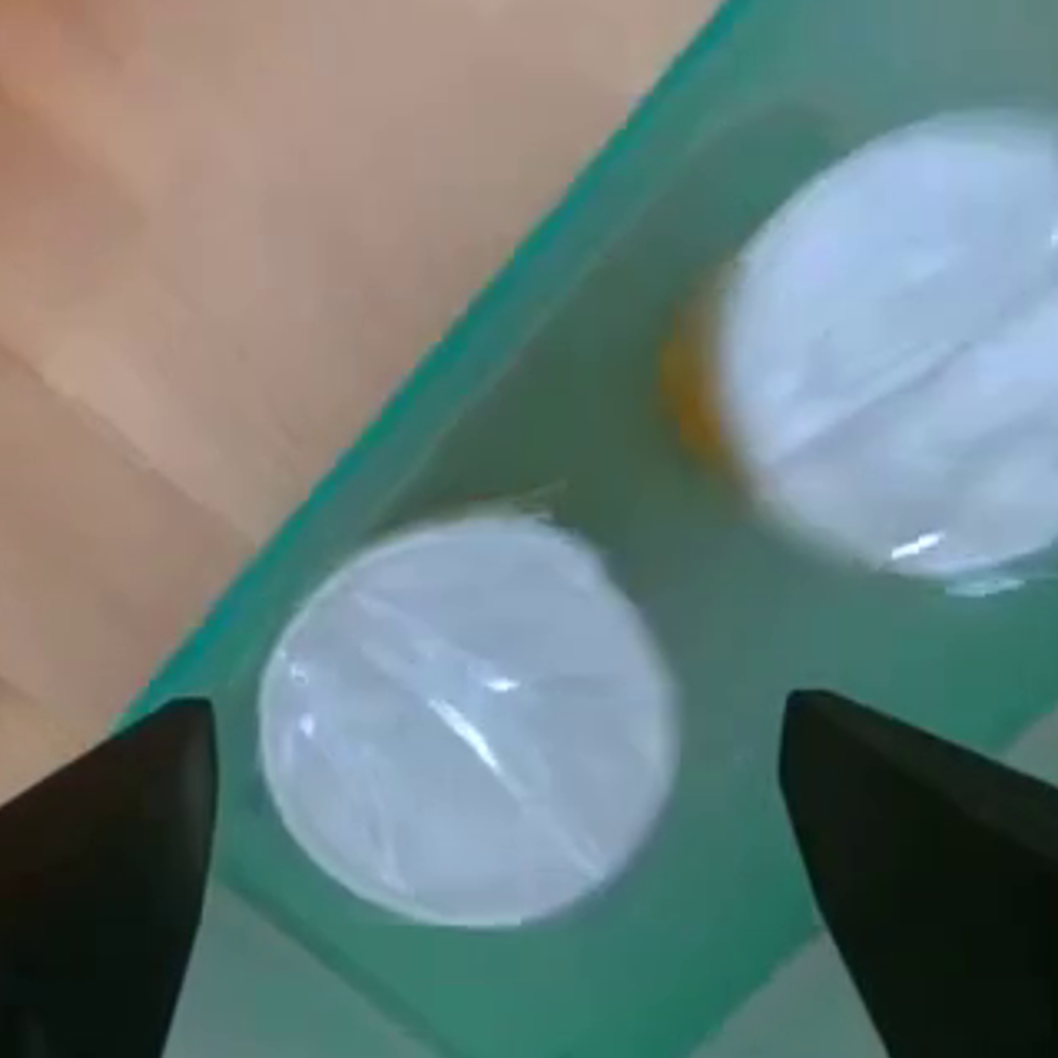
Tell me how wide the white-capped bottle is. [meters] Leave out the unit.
0.047
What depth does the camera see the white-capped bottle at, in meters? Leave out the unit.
0.123
